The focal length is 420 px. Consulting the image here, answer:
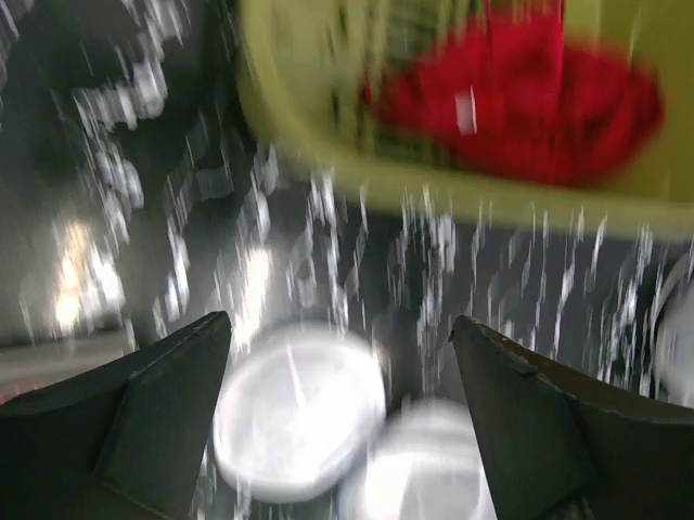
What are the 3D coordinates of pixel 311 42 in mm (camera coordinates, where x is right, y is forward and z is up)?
(-29, 332, 175)

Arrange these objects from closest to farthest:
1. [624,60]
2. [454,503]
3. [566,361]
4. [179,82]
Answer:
[179,82] → [624,60] → [454,503] → [566,361]

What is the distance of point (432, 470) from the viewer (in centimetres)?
44.7

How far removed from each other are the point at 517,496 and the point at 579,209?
0.244 metres

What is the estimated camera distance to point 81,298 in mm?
311

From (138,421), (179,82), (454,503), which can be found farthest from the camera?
(454,503)

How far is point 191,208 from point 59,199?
0.089 meters

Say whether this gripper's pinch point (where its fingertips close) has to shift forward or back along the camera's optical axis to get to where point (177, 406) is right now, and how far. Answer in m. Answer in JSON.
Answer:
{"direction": "back", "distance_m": 0.049}

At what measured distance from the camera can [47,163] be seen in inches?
11.40

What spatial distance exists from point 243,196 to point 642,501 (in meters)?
0.325

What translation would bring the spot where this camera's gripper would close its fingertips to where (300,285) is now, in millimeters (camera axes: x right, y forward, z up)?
(-40, 226, 0)

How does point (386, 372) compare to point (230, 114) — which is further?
point (386, 372)

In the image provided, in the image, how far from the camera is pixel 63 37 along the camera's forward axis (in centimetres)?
28.2

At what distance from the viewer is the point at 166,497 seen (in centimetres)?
9.7

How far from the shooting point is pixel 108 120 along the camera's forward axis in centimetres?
29.9

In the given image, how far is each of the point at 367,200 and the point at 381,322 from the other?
0.118m

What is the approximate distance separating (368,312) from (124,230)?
0.721 feet

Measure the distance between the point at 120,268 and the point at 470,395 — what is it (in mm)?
286

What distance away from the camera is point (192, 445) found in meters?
0.112

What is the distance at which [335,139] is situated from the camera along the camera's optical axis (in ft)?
1.159

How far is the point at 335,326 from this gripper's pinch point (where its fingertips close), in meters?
0.249

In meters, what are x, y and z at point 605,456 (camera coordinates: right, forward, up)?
(0.038, 0.061, -0.028)

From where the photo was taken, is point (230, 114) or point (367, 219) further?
point (367, 219)

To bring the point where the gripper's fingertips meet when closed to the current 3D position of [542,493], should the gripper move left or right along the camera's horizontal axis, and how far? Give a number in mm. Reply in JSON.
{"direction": "right", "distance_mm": 39}

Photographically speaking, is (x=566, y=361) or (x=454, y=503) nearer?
(x=454, y=503)

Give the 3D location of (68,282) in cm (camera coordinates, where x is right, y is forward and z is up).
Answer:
(-20.5, 30.6, -1.3)

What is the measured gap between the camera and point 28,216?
291mm
